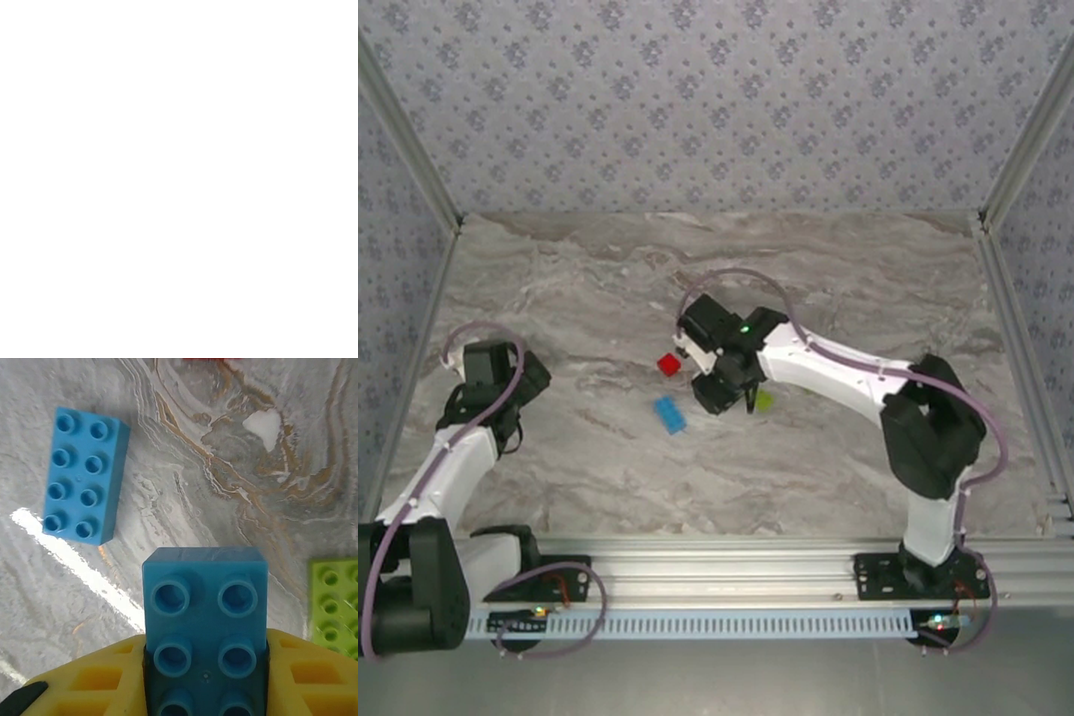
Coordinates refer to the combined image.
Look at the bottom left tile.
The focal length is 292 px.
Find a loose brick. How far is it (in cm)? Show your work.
Location: (85, 474)
Edge pixels: (73, 540), (94, 414)
Size in the image = √((94 − 73)² + (540 − 414)²) = 128 px
Physical size ≈ 6.2 cm
Depth = focal length × physical size ÷ size in the image = 292 × 6.2 ÷ 128 = 14.1 cm
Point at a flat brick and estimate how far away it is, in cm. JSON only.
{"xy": [341, 608], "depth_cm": 16.0}
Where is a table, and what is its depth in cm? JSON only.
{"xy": [260, 492], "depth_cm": 16.1}
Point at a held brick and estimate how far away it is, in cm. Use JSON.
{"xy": [206, 612], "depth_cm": 7.3}
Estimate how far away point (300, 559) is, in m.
0.166
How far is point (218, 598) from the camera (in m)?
0.069
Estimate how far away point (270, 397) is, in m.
0.153
